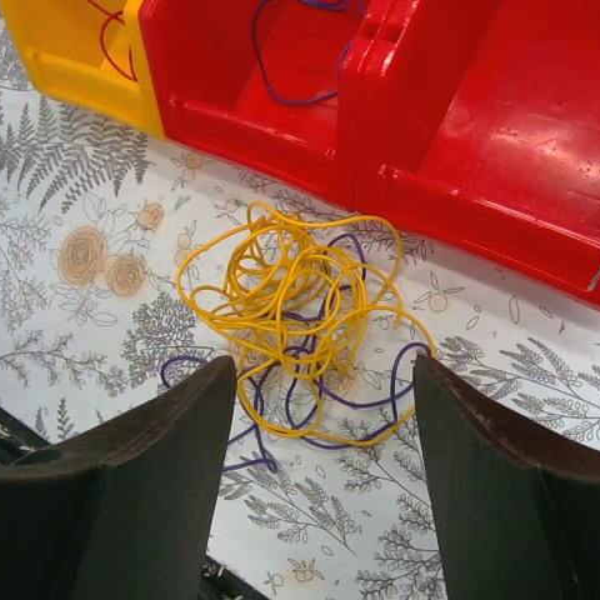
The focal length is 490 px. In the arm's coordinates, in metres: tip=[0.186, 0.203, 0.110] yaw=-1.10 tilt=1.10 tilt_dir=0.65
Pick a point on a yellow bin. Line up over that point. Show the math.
Yellow bin: pixel (56, 34)
Spot straight below the gripper: (394, 382)
Gap right in the image: about -0.191 m
Gap up in the image: about 0.211 m
Image right, in the arm's axes = (cos(yaw), sin(yaw)) = (cos(-1.10), sin(-1.10)) = (0.454, -0.891)
Image up, in the arm's axes = (-sin(yaw), cos(yaw)) = (0.891, 0.454)
Move = gap right * image right + gap up * image up = -0.191 * (0.454, -0.891) + 0.211 * (0.891, 0.454) = (0.101, 0.266) m
New position = tip + move = (0.186, 0.203) + (0.101, 0.266) = (0.287, 0.469) m
Distance to move = sqrt(0.101^2 + 0.266^2) = 0.285 m
Lined up to begin with (within 0.02 m)? 0.285 >= 0.02, so no
